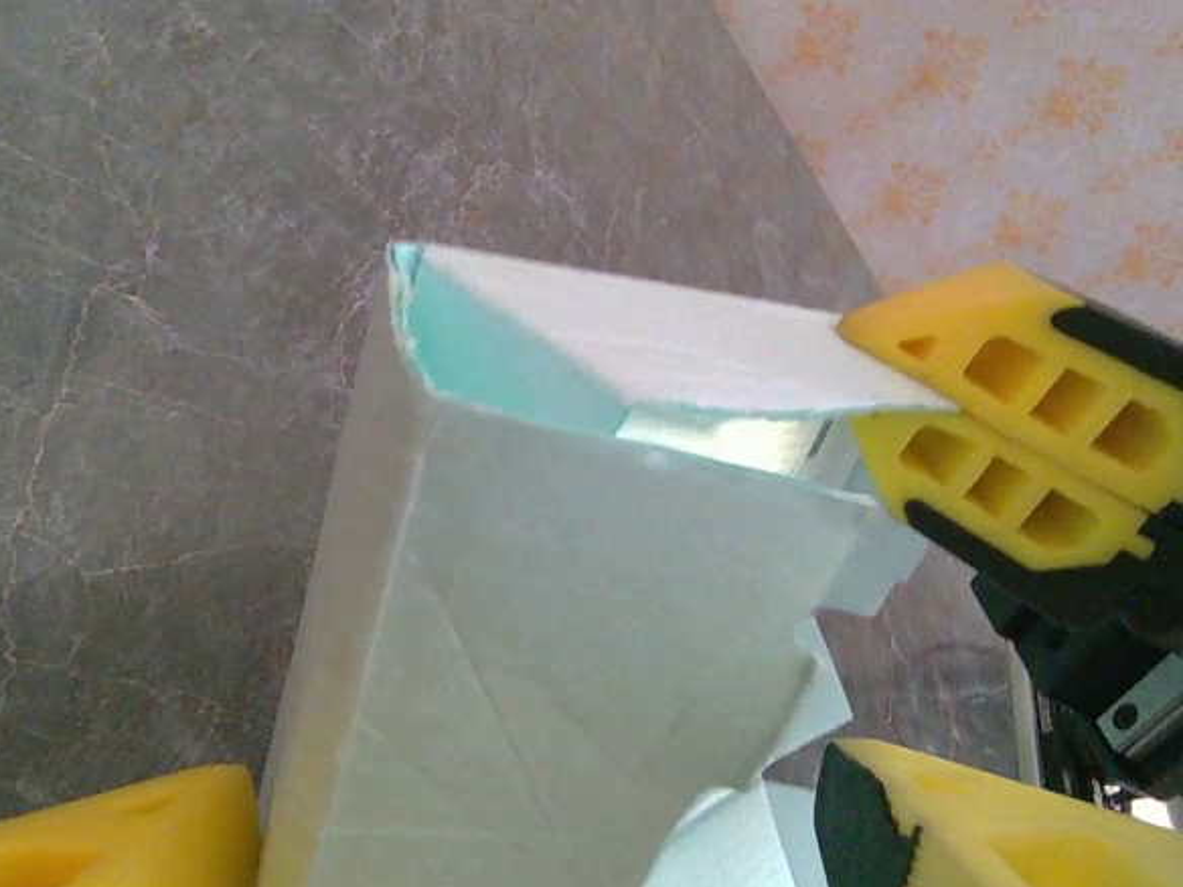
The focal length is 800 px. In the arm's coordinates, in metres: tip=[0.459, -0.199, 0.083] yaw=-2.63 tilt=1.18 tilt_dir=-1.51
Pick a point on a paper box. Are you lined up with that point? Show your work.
Paper box: pixel (556, 647)
Spot straight below the gripper: (258, 835)
Offset right in the picture ~ -0.018 m, ignoring height (the point only appears right of the landing spot because of the viewpoint)
Offset up in the picture ~ 0.008 m
Picture right, in the arm's axes = (cos(yaw), sin(yaw)) = (cos(-2.63), sin(-2.63)) = (-0.872, -0.490)
Picture up, in the arm's axes = (-sin(yaw), cos(yaw)) = (0.490, -0.872)
Move = offset right * picture right + offset up * picture up = -0.018 * (-0.872, -0.490) + 0.008 * (0.490, -0.872) = (0.020, 0.002) m
Target = tip + move = (0.459, -0.199) + (0.020, 0.002) = (0.479, -0.197) m
Distance to move = sqrt(0.020**2 + 0.002**2) = 0.02010 m
Lined up (within 0.02 m)? 0.02010 >= 0.02, so no
